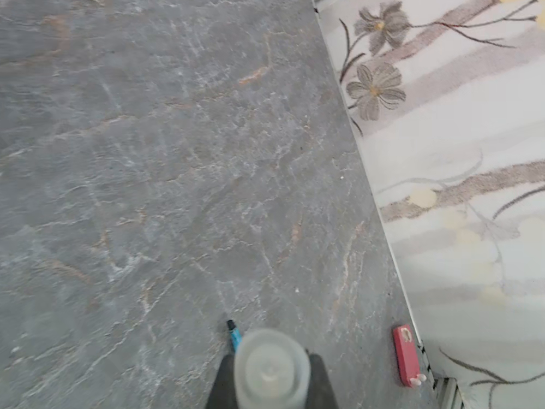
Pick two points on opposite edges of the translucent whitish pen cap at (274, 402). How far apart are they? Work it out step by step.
Actual size ≈ 1.4 cm
Opposite edges: (237, 402), (304, 402)
Size in the image = 304 - 237 = 67 px
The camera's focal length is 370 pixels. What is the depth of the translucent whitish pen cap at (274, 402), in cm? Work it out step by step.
Distance = focal length * actual size / size in the image = 370 * 1.4 / 67 = 7.7 cm
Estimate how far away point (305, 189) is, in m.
0.450
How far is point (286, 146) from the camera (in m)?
0.443
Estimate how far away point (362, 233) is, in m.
0.538
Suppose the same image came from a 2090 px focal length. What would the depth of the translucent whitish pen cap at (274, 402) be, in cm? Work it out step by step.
Distance = focal length * actual size / size in the image = 2090 * 1.4 / 67 = 43.7 cm
